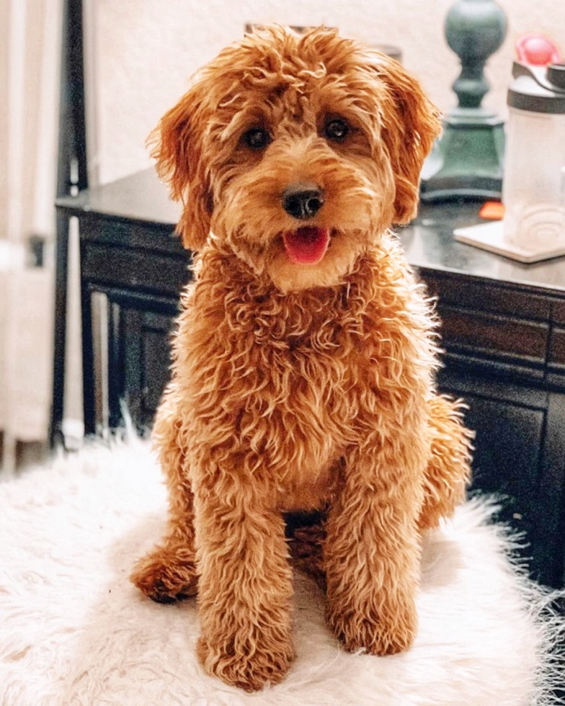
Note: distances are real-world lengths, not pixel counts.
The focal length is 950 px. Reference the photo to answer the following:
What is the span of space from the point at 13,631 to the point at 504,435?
71 centimetres

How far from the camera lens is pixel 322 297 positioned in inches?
38.7

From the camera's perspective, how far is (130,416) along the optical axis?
165cm

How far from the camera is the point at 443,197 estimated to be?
155cm

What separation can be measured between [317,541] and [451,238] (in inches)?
19.7

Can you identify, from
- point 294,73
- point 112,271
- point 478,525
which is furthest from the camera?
point 112,271

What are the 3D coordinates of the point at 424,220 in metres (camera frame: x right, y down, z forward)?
(0.22, -0.21, 1.48)

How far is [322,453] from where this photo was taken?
99 cm

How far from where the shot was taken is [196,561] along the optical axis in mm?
1104

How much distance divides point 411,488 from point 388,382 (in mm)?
138

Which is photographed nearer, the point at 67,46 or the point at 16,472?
the point at 67,46

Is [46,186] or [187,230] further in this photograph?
[46,186]

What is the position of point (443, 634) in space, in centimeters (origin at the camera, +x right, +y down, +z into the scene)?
(18, 32, 109)

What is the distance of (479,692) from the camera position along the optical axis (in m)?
1.03

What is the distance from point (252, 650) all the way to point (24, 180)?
1.19m

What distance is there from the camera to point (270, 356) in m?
0.98

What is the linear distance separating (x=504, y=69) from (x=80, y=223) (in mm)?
786

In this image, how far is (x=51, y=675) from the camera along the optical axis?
1031 millimetres

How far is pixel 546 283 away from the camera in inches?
48.3

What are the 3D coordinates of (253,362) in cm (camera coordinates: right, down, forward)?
(-3, 1, 97)

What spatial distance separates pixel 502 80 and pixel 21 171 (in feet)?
3.06

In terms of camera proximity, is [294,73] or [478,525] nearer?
[294,73]

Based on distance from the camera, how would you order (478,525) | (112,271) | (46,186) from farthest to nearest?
1. (46,186)
2. (112,271)
3. (478,525)
